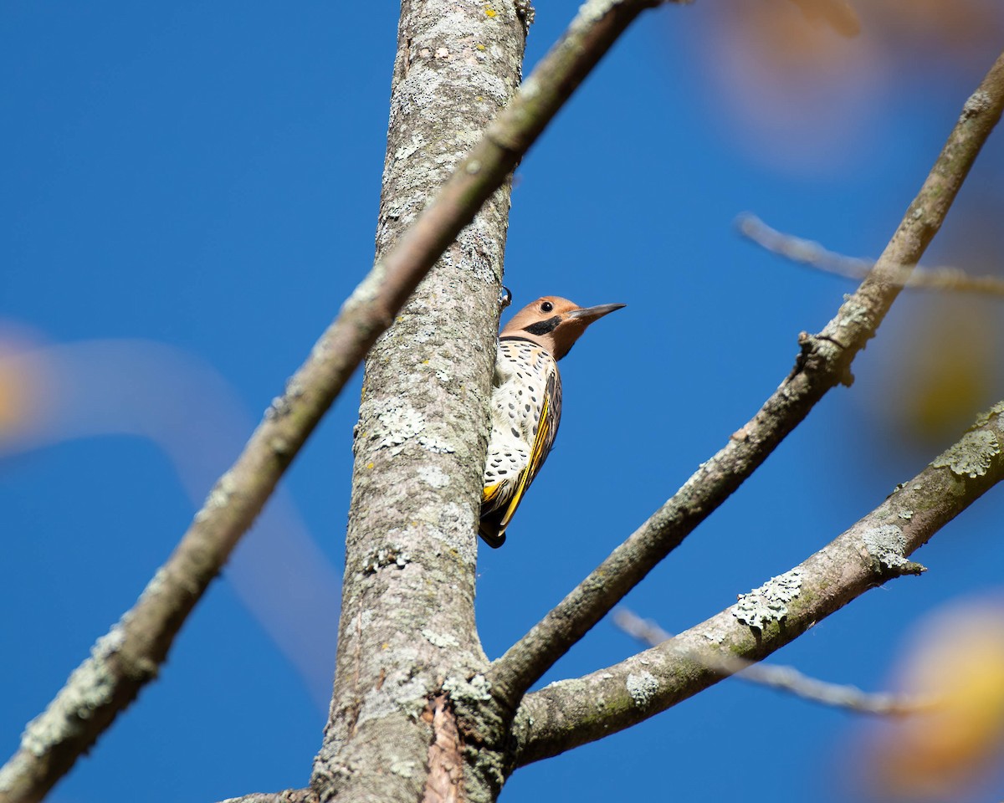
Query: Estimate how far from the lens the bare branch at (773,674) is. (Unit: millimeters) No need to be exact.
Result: 1094
